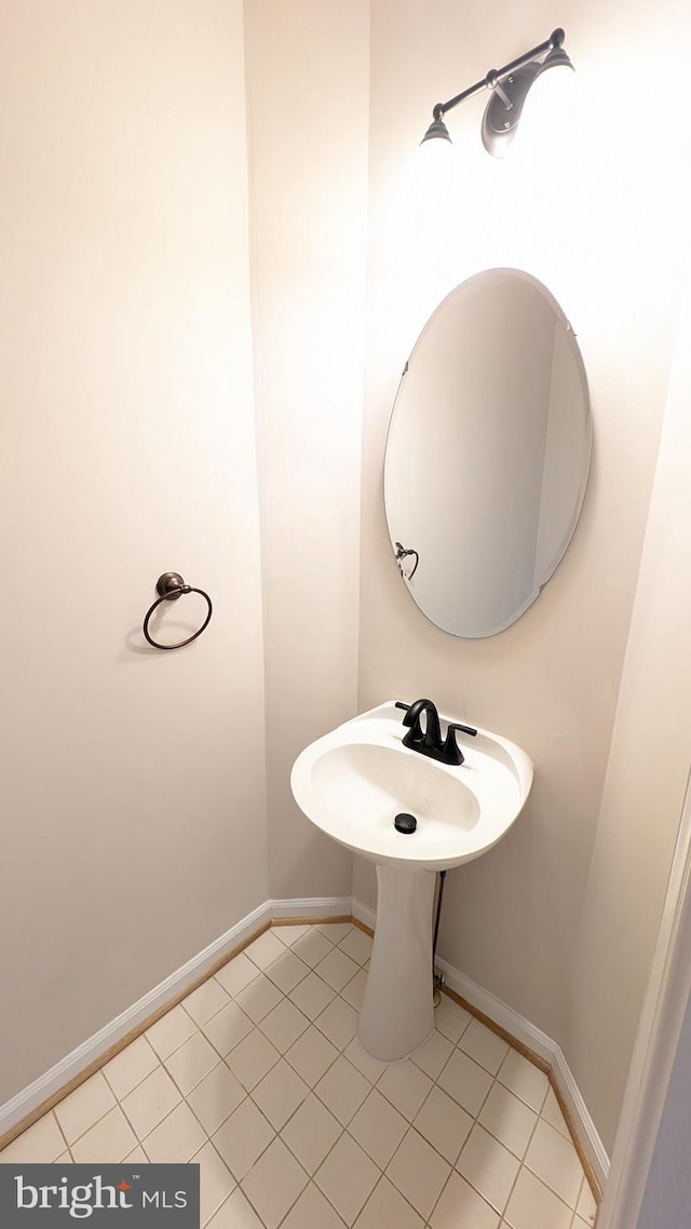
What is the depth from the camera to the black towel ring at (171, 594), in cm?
121.9
